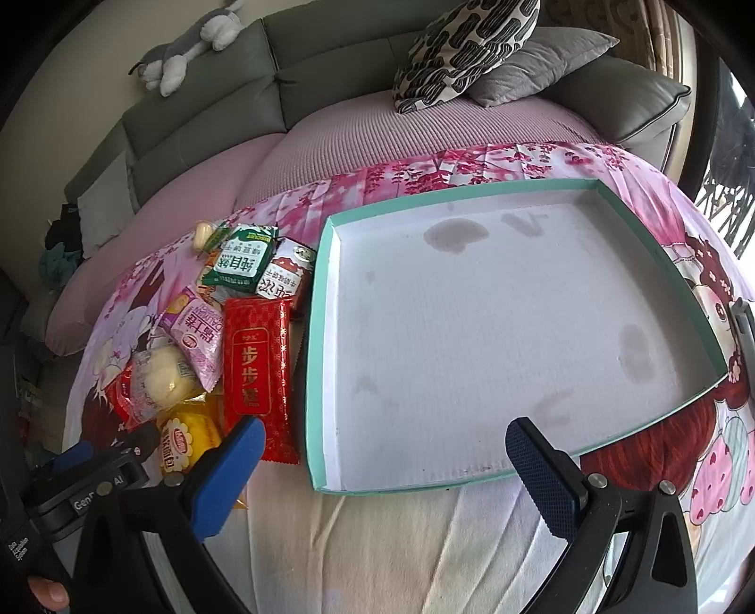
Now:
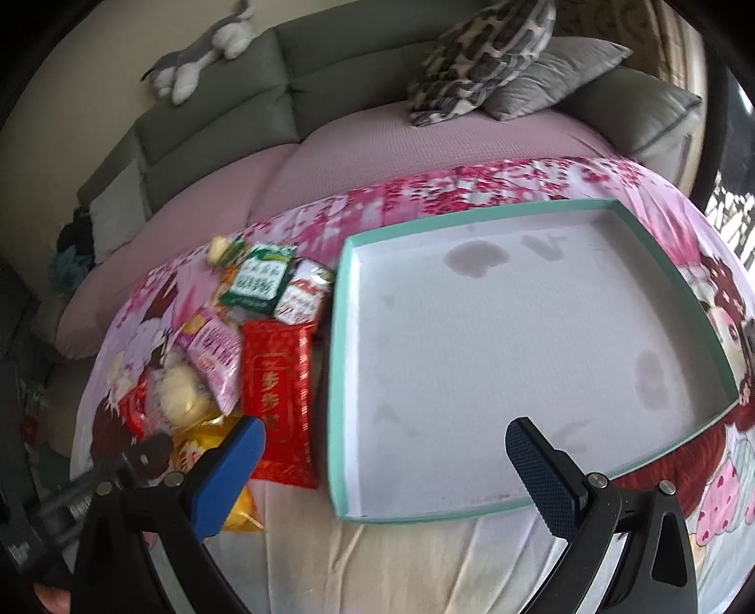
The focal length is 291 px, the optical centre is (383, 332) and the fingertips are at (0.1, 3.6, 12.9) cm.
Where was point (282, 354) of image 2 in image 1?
[261, 328]
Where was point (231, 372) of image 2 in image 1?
[213, 349]
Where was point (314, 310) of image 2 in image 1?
[294, 286]
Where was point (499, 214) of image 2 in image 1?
[479, 193]
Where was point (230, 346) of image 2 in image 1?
[212, 323]
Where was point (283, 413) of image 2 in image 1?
[263, 387]
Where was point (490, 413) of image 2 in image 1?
[470, 383]
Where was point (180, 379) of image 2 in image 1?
[164, 359]
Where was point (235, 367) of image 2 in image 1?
[217, 344]
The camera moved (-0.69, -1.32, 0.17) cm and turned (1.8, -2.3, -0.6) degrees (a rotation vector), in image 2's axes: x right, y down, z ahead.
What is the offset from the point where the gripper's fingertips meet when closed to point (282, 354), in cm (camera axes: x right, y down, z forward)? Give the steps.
In image 1: (261, 328)
Lens distortion: too large to triangulate
Depth: about 19.3 cm
Right of the camera: about -7.0 cm
Down from the camera: about 1.5 cm
From the fingertips = (right, down, depth) - fingertips = (-7.0, 1.5, 19.3) - (0.1, 3.6, 12.9) = (-7.1, -2.1, 6.4) cm
Is that point where the fingertips would close? no
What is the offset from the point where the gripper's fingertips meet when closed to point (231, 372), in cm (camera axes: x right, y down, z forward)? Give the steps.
In image 1: (213, 349)
Lens distortion: too large to triangulate
Depth: about 20.1 cm
Right of the camera: about -11.7 cm
Down from the camera: about 3.1 cm
From the fingertips = (right, down, depth) - fingertips = (-11.7, 3.1, 20.1) - (0.1, 3.6, 12.9) = (-11.8, -0.5, 7.2) cm
Is that point where the fingertips would close? no
